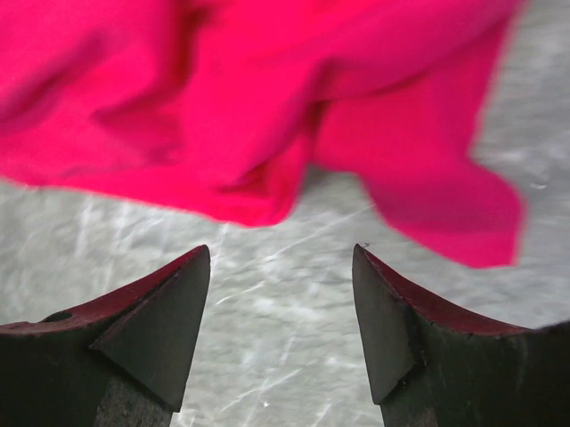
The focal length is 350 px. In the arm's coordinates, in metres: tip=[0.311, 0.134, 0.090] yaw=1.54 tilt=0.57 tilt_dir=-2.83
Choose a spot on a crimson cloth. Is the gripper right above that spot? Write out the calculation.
Crimson cloth: at (199, 106)
Going straight down, the gripper lands at: (311, 199)
Gap right in the image ≈ -0.051 m
Gap up in the image ≈ 0.058 m
Image right, in the arm's axes = (cos(yaw), sin(yaw)) = (cos(1.54), sin(1.54)) = (0.031, 1.000)
Image up, in the arm's axes = (-sin(yaw), cos(yaw)) = (-1.000, 0.031)
Move = gap right × image right + gap up × image up = -0.051 × (0.031, 1.000) + 0.058 × (-1.000, 0.031) = (-0.060, -0.049) m
Target = tip + move = (0.311, 0.134) + (-0.060, -0.049) = (0.251, 0.085) m
Distance to move = √((-0.060)² + (-0.049)²) = 0.077 m
Lined up (within 0.02 m)? 0.077 ≥ 0.02, so no
